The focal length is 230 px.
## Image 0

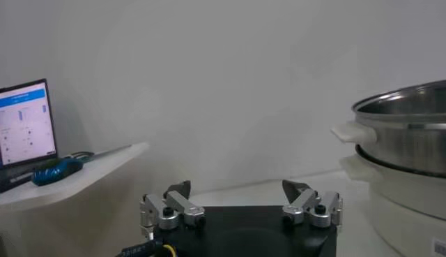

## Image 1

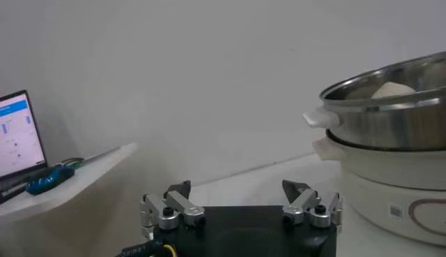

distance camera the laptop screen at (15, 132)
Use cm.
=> 68.1
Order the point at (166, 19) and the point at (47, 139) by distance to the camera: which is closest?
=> point at (166, 19)
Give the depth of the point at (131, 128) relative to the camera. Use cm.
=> 73.9
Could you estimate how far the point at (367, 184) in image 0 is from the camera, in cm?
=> 54.4
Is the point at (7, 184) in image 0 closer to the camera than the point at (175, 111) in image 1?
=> yes
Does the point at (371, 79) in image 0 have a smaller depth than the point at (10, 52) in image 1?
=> yes
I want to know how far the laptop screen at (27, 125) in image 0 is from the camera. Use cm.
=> 67.8
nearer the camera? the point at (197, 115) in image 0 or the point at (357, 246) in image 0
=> point at (357, 246) in image 0
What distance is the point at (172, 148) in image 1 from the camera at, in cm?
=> 74.5
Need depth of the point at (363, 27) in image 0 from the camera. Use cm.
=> 58.6
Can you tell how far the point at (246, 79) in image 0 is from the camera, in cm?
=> 65.2
